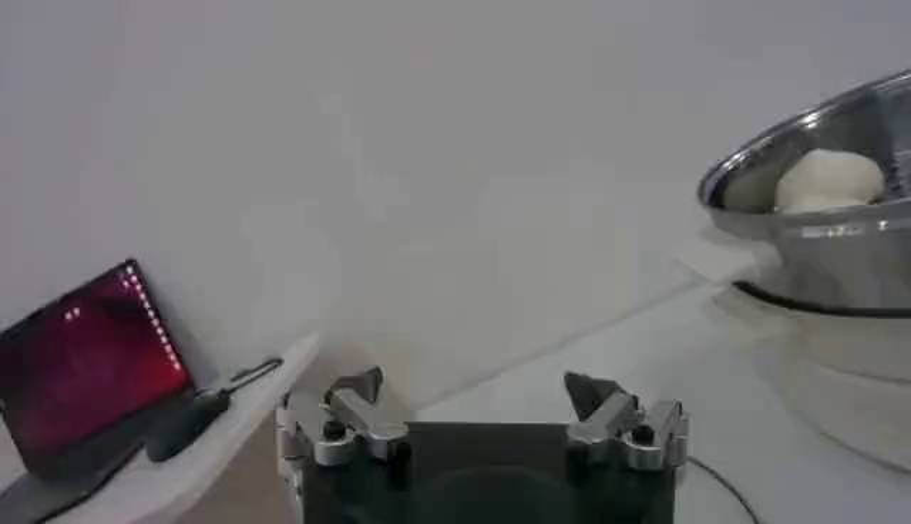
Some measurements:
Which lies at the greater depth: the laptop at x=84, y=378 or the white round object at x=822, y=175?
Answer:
the laptop
